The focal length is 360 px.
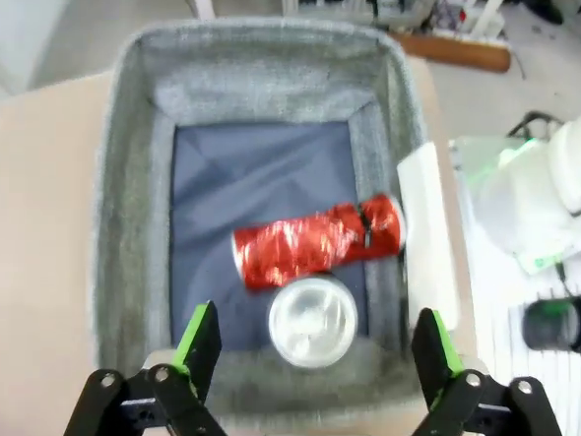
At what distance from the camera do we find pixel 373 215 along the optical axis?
255mm

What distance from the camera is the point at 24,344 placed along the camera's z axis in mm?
279

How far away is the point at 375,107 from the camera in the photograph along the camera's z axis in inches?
12.31

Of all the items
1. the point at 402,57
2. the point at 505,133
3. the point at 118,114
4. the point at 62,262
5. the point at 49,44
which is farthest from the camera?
the point at 49,44

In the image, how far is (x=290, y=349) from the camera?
0.613 ft

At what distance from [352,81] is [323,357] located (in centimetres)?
24.7

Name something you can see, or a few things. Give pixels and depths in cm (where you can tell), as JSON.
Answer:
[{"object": "CAN basket", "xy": [135, 186], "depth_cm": 27.2}, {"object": "red can", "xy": [317, 244], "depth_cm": 25.3}, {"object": "silver-topped can", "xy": [313, 320]}]

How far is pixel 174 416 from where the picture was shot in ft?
0.251

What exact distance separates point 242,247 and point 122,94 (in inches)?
5.84

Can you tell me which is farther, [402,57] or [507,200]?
[507,200]

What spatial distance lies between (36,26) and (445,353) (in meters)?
2.281

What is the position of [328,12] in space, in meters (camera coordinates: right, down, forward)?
(0.155, -0.855, 1.309)

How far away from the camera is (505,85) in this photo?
55.56 inches

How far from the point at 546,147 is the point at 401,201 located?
219 millimetres

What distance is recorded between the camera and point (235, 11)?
1453mm

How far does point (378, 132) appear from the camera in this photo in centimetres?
30.6

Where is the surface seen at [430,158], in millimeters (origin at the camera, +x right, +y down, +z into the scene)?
(97, -42, 233)

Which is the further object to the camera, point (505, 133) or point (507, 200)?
point (505, 133)
